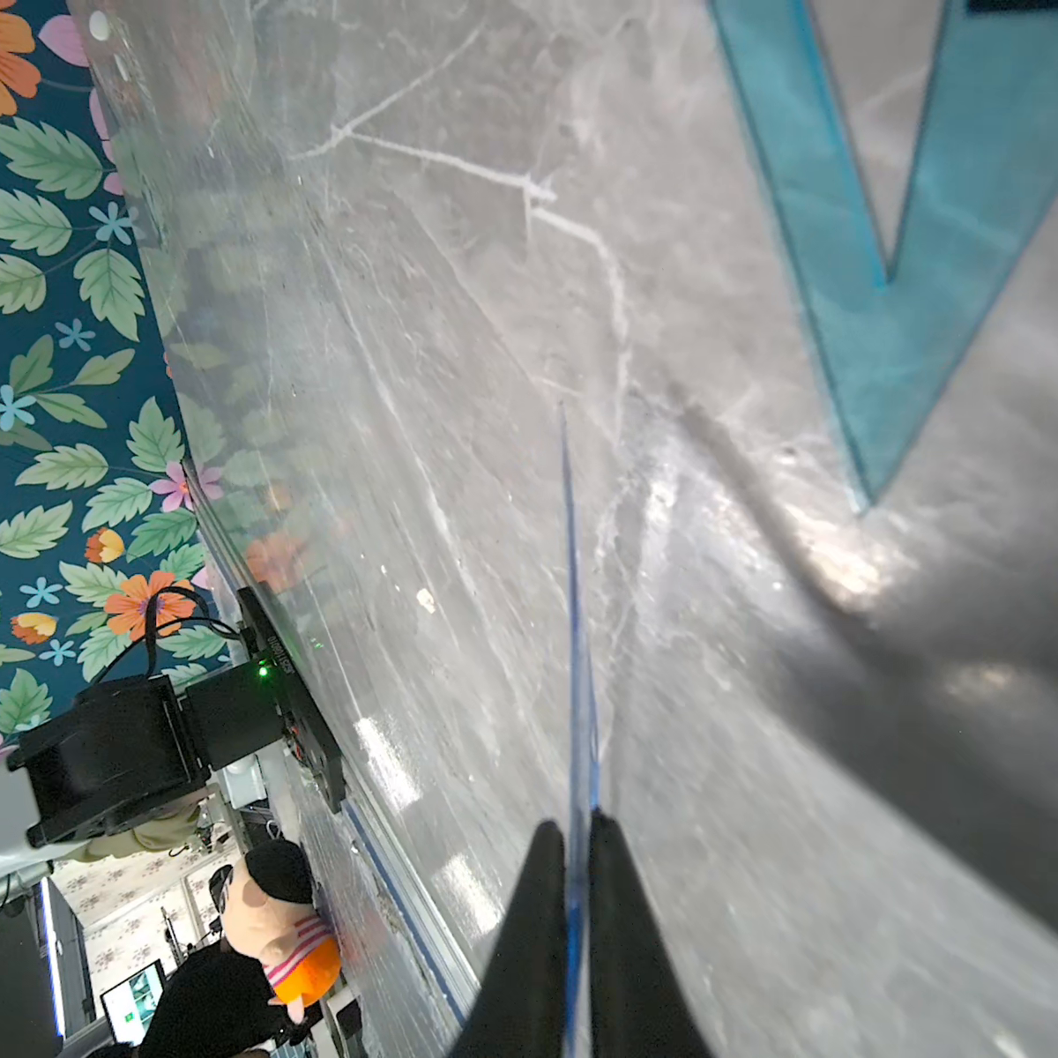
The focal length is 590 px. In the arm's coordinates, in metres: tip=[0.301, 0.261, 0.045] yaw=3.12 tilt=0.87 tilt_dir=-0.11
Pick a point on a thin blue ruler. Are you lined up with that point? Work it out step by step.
Thin blue ruler: pixel (572, 596)
Going straight down, the gripper lands at: (708, 738)
Offset right in the picture ≈ -0.040 m
Offset up in the picture ≈ 0.012 m
Picture right, in the arm's axes = (cos(yaw), sin(yaw)) = (cos(3.12), sin(3.12)) = (-1.000, 0.022)
Picture up, in the arm's axes = (-sin(yaw), cos(yaw)) = (-0.022, -1.000)
Move = offset right × picture right + offset up × picture up = -0.040 × (-1.000, 0.022) + 0.012 × (-0.022, -1.000) = (0.040, -0.013) m
New position = tip + move = (0.301, 0.261) + (0.040, -0.013) = (0.341, 0.248) m
Distance to move = √(0.040² + (-0.013)²) = 0.042 m
Lined up (within 0.02 m)? 0.042 ≥ 0.02, so no
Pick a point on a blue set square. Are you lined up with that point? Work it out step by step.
Blue set square: pixel (903, 274)
Going straight down, the gripper lands at: (708, 738)
Offset right in the picture ≈ 0.020 m
Offset up in the picture ≈ 0.080 m
Picture right, in the arm's axes = (cos(yaw), sin(yaw)) = (cos(3.12), sin(3.12)) = (-1.000, 0.022)
Picture up, in the arm's axes = (-sin(yaw), cos(yaw)) = (-0.022, -1.000)
Move = offset right × picture right + offset up × picture up = 0.020 × (-1.000, 0.022) + 0.080 × (-0.022, -1.000) = (-0.022, -0.080) m
New position = tip + move = (0.301, 0.261) + (-0.022, -0.080) = (0.279, 0.181) m
Distance to move = √((-0.022)² + (-0.080)²) = 0.083 m
Lined up (within 0.02 m)? 0.083 ≥ 0.02, so no
